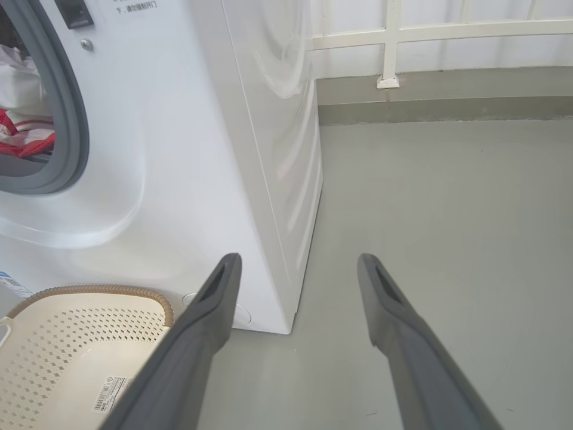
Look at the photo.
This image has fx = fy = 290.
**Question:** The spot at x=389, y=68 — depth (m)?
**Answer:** 0.913 metres

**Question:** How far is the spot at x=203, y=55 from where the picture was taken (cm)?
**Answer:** 18.4 centimetres

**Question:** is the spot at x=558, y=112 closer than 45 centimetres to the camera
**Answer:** no

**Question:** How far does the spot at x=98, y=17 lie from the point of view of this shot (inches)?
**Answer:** 7.5 inches

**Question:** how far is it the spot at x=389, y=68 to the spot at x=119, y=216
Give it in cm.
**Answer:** 89.8 centimetres

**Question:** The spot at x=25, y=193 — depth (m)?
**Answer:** 0.356 metres

